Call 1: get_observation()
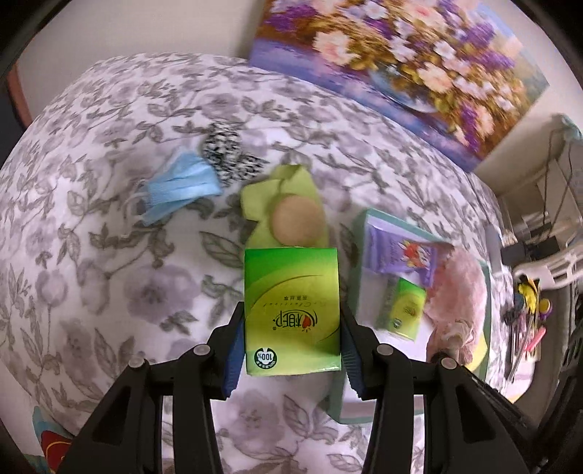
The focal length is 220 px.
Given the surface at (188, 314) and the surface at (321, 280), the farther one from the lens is the surface at (188, 314).
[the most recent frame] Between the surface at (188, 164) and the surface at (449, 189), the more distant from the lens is the surface at (449, 189).
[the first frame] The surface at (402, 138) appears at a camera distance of 37.3 centimetres.
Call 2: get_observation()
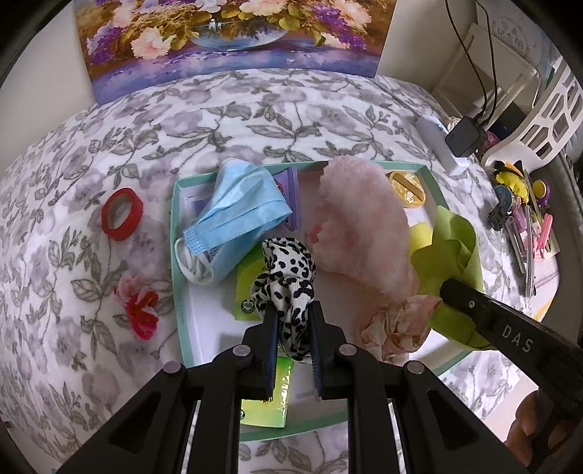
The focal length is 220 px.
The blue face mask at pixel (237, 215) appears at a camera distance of 15.0 centimetres.
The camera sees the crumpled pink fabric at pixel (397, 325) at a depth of 15.0 centimetres.
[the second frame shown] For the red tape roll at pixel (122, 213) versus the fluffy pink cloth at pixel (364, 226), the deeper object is the red tape roll.
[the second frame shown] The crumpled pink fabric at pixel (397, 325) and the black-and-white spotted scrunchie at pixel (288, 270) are 9.8 centimetres apart.
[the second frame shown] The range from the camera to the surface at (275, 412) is 14.0 centimetres.
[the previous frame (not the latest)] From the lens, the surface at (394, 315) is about 21.4 centimetres away.
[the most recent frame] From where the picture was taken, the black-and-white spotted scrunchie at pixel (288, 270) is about 12.2 centimetres away.
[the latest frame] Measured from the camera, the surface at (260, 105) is 27.3 centimetres away.
